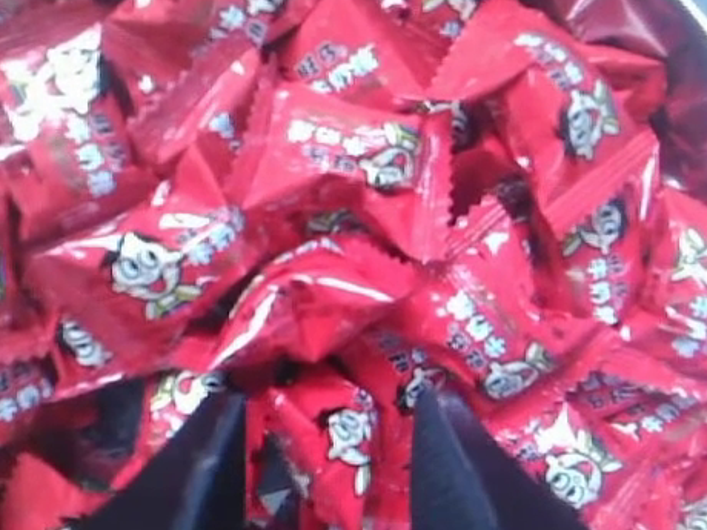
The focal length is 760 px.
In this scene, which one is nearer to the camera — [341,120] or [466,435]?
[466,435]

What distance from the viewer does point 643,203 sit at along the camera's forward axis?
6.42 inches

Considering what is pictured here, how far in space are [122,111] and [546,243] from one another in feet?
0.281

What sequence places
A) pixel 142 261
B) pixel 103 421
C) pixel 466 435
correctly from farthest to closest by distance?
pixel 103 421
pixel 142 261
pixel 466 435

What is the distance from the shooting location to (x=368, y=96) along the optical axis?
5.71 inches

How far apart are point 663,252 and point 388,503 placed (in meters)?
0.075

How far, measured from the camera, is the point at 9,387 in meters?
0.133

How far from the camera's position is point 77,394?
0.458 feet

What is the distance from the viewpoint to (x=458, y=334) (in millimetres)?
143

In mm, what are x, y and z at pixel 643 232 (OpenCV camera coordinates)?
(61, -7, 161)

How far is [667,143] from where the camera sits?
171mm

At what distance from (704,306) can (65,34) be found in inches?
5.11

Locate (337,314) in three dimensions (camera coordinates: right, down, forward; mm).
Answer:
(-3, 9, 133)

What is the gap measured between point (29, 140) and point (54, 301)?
29 millimetres

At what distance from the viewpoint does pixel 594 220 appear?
151mm

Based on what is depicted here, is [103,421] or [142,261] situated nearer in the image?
[142,261]

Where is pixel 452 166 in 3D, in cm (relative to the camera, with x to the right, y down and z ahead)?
(1.9, -1.9, 14.4)

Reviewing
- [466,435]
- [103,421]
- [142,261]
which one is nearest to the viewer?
[466,435]

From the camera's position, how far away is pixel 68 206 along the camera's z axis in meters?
0.134

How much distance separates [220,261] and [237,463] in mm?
40

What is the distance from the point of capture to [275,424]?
5.59 inches

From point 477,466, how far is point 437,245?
53 mm
